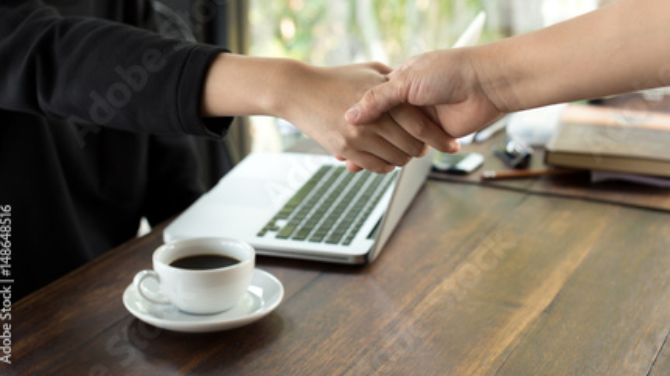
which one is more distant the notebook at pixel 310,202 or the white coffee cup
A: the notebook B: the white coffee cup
A
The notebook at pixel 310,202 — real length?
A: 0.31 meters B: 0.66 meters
A
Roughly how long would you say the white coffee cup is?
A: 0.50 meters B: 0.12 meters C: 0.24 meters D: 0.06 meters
B
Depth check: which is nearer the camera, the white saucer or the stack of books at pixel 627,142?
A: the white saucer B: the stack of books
A
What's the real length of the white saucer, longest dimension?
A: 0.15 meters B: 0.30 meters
A
